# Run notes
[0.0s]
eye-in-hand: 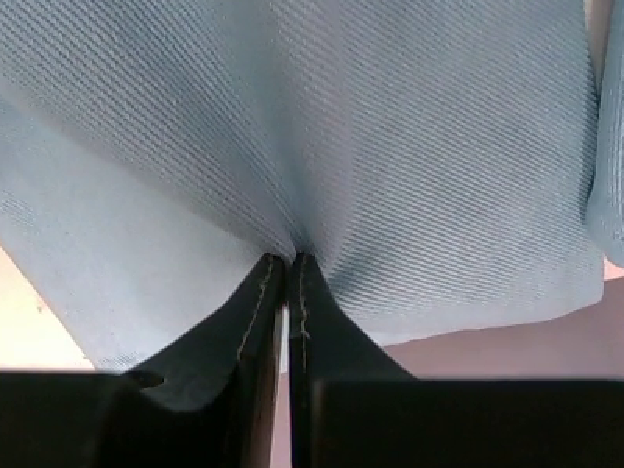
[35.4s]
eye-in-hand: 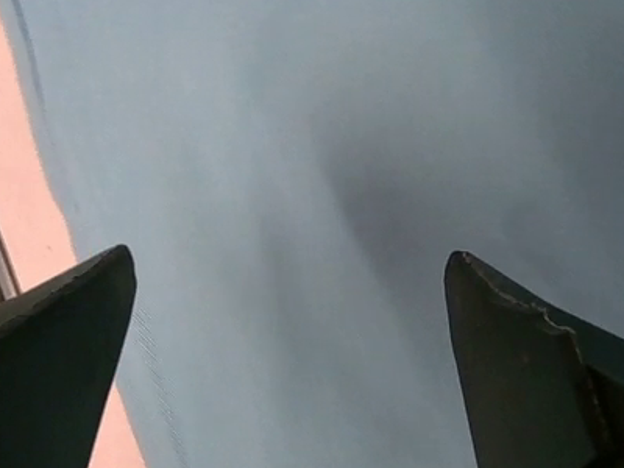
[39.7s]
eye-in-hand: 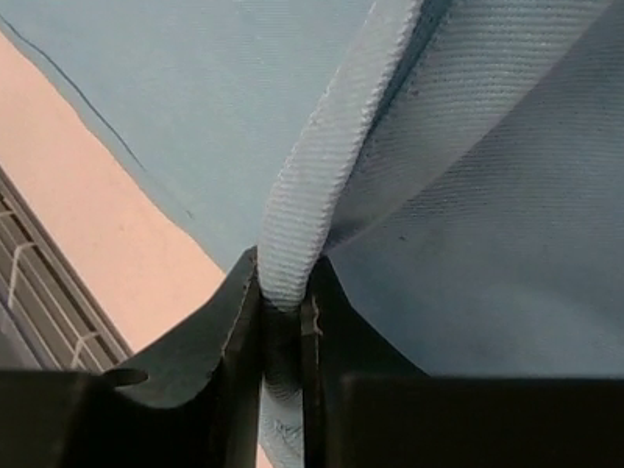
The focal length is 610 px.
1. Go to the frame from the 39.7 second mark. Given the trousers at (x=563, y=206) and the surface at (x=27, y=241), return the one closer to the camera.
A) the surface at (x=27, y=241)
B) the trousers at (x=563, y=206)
B
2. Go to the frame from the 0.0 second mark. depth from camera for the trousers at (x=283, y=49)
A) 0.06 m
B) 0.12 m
B
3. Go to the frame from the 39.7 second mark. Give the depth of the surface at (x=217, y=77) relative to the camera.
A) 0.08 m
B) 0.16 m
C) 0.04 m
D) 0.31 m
D
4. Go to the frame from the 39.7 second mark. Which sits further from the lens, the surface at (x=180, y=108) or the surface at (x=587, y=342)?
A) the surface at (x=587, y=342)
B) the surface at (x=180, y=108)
B
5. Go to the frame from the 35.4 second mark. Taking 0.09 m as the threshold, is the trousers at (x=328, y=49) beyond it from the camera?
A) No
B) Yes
B
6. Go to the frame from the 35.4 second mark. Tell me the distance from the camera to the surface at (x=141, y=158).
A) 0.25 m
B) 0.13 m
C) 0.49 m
A
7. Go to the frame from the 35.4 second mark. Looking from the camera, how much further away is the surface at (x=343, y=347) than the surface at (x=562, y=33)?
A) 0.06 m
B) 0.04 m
A
